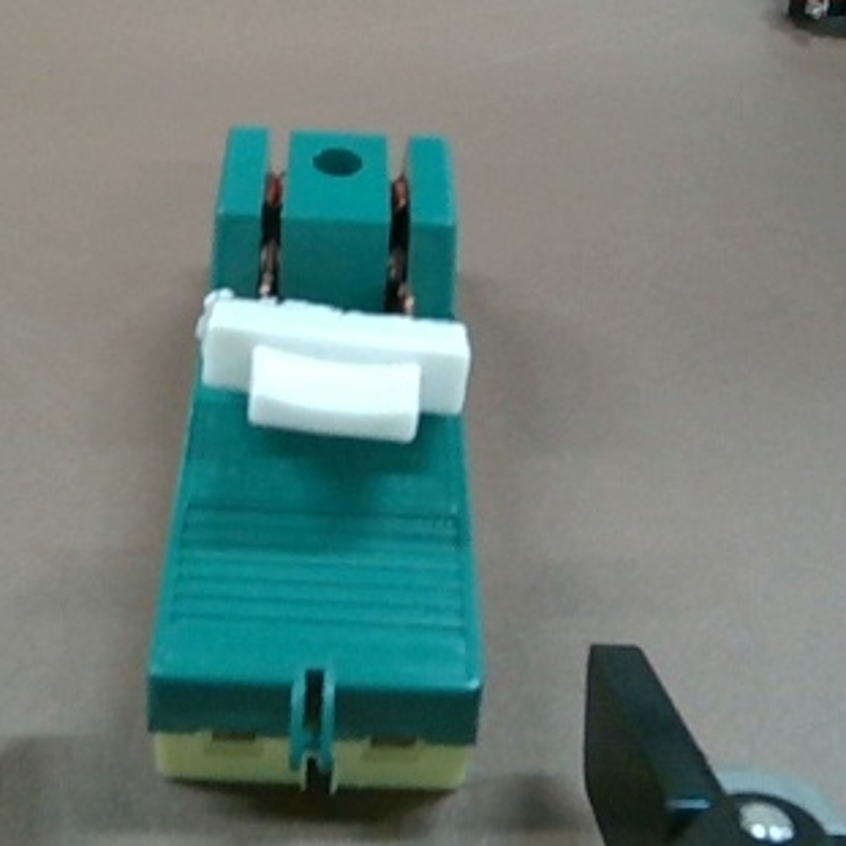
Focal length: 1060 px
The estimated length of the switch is 4.3 inches.
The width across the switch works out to 1.7 inches.
